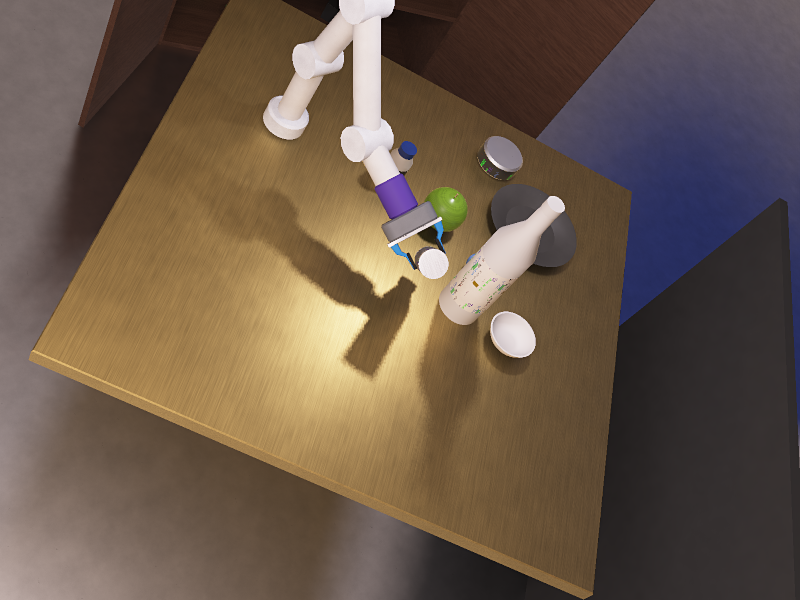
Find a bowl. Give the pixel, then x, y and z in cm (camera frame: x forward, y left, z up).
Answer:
(512, 335), at (169.4, -19.3, -6.1)

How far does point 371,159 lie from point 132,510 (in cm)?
89.2

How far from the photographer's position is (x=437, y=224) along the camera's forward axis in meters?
1.554

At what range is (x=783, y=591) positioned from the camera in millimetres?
1493

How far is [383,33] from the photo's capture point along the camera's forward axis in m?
2.999

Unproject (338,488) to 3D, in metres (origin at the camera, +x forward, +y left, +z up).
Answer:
(1.417, 0.088, -0.270)

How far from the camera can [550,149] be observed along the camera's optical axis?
200.6 centimetres

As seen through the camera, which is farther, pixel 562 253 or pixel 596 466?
pixel 562 253

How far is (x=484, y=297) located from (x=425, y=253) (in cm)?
15.2

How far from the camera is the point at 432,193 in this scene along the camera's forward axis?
1713 millimetres

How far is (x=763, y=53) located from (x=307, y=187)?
2.986m

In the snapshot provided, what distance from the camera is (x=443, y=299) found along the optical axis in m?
1.652

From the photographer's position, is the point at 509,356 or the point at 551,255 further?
the point at 551,255

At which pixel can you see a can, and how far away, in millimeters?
(500, 158), 1868 millimeters

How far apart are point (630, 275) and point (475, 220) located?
128.0cm

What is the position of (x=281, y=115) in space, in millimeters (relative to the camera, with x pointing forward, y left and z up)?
(1674, 201, 312)

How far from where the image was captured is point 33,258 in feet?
6.960

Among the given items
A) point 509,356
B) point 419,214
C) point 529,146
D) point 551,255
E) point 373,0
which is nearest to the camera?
point 373,0

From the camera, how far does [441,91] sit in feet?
6.391
